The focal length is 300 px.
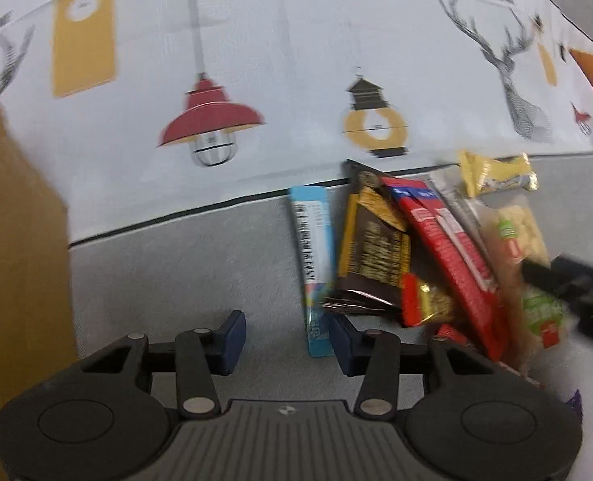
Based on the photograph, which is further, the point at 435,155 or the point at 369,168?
the point at 435,155

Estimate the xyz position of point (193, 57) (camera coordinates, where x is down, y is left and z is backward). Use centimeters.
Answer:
(-14.4, 8.0, -19.5)

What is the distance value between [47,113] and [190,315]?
0.204 metres

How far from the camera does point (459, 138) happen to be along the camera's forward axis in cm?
25.3

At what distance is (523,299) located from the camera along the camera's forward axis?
150 millimetres

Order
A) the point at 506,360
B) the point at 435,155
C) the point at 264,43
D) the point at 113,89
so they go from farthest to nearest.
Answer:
the point at 435,155 > the point at 264,43 > the point at 113,89 > the point at 506,360

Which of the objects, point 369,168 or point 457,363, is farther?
point 369,168

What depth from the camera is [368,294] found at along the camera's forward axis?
6.28 inches

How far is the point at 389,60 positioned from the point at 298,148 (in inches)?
5.23

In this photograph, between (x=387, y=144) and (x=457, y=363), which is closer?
(x=457, y=363)

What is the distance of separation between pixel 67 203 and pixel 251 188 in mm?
151

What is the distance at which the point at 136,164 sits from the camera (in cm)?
19.9

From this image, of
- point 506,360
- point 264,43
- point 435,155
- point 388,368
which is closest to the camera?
point 388,368

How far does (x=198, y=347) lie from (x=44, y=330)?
115 mm

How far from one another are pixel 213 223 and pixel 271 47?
151 mm

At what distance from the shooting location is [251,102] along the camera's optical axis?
215 mm

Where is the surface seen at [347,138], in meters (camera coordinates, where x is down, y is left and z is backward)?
(-0.081, -0.041, -0.228)

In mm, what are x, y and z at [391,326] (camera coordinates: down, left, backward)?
(51, -56, -168)

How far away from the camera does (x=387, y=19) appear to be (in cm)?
22.7

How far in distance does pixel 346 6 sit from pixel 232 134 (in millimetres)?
166

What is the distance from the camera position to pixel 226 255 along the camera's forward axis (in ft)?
0.605

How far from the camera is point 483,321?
0.154m

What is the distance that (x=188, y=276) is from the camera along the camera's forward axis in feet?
0.578
